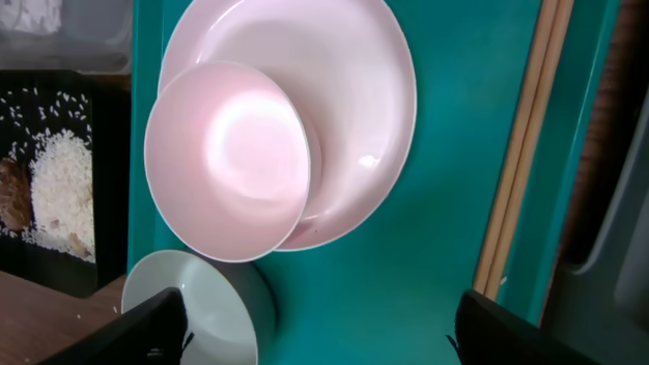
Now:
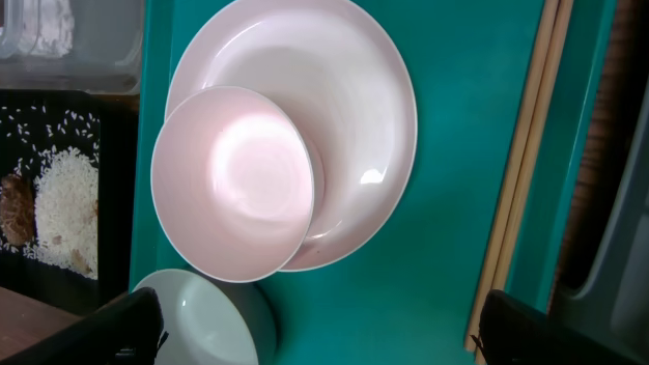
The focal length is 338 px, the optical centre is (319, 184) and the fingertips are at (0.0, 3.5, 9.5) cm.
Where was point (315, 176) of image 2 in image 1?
[312, 156]
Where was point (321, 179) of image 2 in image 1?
[319, 160]
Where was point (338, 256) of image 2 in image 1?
[334, 236]
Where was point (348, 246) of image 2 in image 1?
[344, 226]
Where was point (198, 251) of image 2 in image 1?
[194, 231]
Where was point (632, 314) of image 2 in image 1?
[635, 290]
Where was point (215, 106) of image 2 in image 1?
[210, 81]
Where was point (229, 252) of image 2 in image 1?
[225, 232]
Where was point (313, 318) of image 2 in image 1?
[311, 298]
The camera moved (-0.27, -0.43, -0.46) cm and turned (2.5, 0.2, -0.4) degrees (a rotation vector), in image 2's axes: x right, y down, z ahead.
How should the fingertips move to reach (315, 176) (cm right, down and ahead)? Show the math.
In image 1: (312, 156)
Lens distortion: small
With the camera's turn undone = (312, 156) rotated by (-2.5, -0.2, 0.4) degrees = (311, 171)
Parallax in y = 171 - 176 = -5 px, too small to triangulate
Depth: about 20.7 cm
Right of the camera = (x - centre x) * depth / focal length = (315 - 319) * 20.7 / 338 = -0.2 cm
Down from the camera = (y - centre y) * depth / focal length = (176 - 184) * 20.7 / 338 = -0.5 cm
From the fingertips = (right, down, depth) - fingertips = (-0.2, -0.5, 20.7) - (0.0, 3.5, 9.5) = (-0.2, -4.0, 11.2) cm
Would closing now pinch that exact spot? no
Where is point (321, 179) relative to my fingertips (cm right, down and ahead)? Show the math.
In image 1: (319, 160)
Lens distortion: small
With the camera's turn undone = (319, 160) rotated by (-2.5, -0.2, 0.4) degrees = (318, 175)
Parallax in y = 175 - 179 = -4 px, too small to triangulate
Depth: about 22.2 cm
Right of the camera = (x - centre x) * depth / focal length = (321 - 319) * 22.2 / 338 = 0.1 cm
Down from the camera = (y - centre y) * depth / focal length = (179 - 184) * 22.2 / 338 = -0.3 cm
From the fingertips = (right, down, depth) - fingertips = (0.1, -0.3, 22.2) - (0.0, 3.5, 9.5) = (0.1, -3.8, 12.7) cm
Would closing now pinch that exact spot? no
